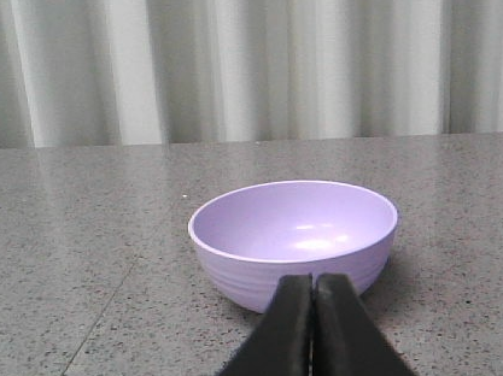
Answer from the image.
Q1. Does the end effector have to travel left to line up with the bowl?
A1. Yep

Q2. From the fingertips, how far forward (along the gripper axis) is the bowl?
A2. 282 mm ahead.

